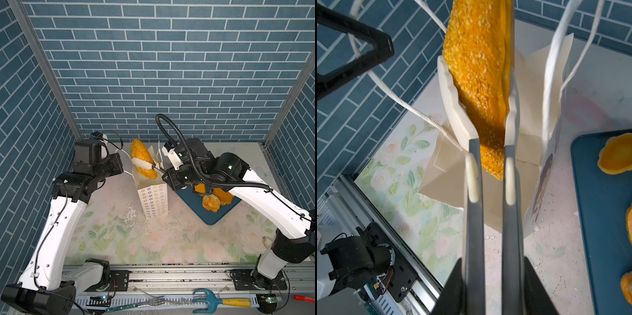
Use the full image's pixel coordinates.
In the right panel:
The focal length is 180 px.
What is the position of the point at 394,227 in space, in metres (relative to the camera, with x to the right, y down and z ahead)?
(-0.215, 0.180, 0.503)

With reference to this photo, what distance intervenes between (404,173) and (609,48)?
65.0 cm

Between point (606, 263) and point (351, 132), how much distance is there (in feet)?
2.418

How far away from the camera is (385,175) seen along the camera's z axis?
57.1 centimetres

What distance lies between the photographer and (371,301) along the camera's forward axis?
0.455 meters

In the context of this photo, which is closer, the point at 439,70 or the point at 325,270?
the point at 439,70

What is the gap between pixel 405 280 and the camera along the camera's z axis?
0.435 metres

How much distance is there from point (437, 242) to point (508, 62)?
1.418 feet

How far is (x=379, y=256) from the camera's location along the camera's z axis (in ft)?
1.392

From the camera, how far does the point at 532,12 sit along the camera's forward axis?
55.6cm

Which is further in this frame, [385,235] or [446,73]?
[385,235]

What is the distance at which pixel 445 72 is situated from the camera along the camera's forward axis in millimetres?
134

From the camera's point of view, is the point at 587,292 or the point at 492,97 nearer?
the point at 492,97

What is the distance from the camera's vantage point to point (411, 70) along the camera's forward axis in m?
0.633

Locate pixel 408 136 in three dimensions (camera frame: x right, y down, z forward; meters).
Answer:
(-0.204, -0.060, 0.591)

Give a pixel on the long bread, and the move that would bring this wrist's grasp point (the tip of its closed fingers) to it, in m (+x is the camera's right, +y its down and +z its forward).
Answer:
(479, 68), offset (-0.003, -0.111, 0.032)

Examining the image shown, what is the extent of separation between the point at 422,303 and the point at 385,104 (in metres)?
0.550

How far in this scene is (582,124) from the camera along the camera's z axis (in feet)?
1.380
